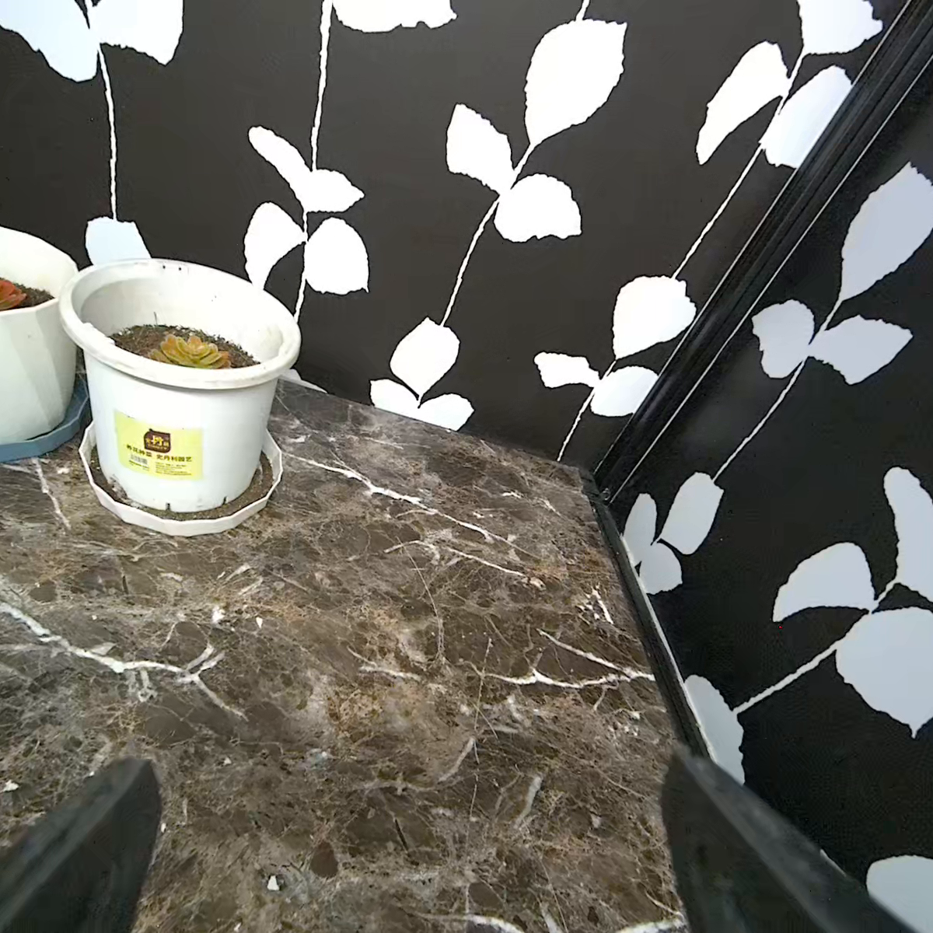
tcp to the round white pot at (x=179, y=422) along the approach axis, how far
[A] 60.8 centimeters [B] 29.1 centimeters [C] 13.9 centimeters [D] 127.0 centimeters
Answer:
B
sideways offset the round white pot at (x=179, y=422) vs gripper
[A] right: 16.4 centimeters [B] left: 16.4 centimeters
Answer:
B
